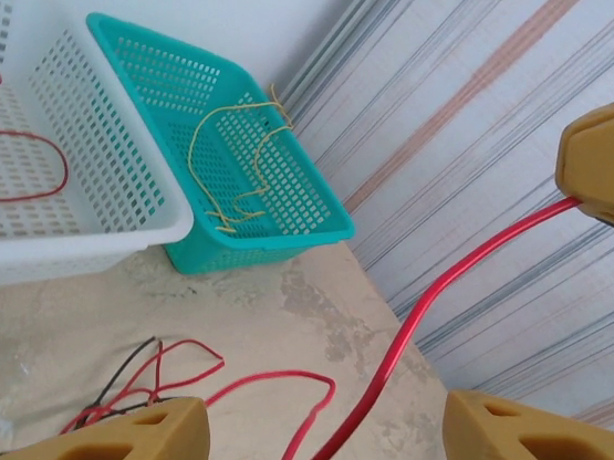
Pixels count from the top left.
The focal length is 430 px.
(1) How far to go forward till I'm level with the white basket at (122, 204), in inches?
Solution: Roughly 12.9 inches.
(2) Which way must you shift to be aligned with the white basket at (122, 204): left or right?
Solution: Left.
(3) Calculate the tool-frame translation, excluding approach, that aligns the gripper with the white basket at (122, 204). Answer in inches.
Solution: Left: 7.7 inches, down: 2.7 inches.
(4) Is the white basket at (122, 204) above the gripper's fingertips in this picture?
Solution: Yes.
